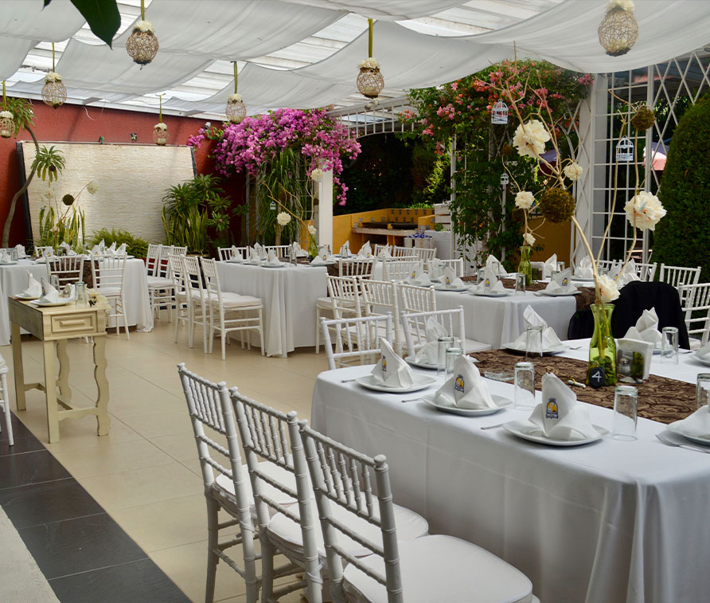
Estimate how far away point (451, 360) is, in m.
2.965
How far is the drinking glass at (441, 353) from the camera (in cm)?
314.3
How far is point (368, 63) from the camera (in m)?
6.238
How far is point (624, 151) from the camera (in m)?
7.000
